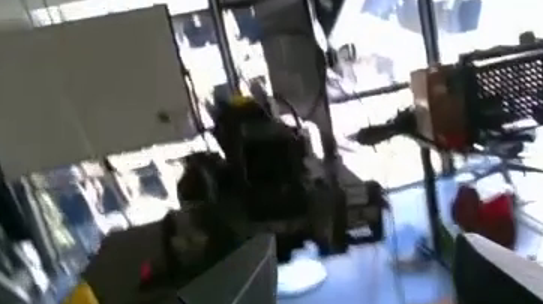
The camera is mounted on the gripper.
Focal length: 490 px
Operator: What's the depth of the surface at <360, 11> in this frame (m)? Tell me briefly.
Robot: It's about 3.31 m away.
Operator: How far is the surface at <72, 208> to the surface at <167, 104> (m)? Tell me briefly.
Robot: Approximately 0.96 m.
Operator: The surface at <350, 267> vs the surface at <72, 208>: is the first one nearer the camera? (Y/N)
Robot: Y.
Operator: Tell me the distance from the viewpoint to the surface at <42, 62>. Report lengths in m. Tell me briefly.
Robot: Maybe 3.10 m.
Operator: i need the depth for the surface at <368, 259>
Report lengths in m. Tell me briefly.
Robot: The depth is 2.98 m.
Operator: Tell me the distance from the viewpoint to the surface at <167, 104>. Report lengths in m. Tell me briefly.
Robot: Maybe 3.28 m.
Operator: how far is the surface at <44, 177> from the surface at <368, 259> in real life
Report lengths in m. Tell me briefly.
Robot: Best guess: 2.16 m.
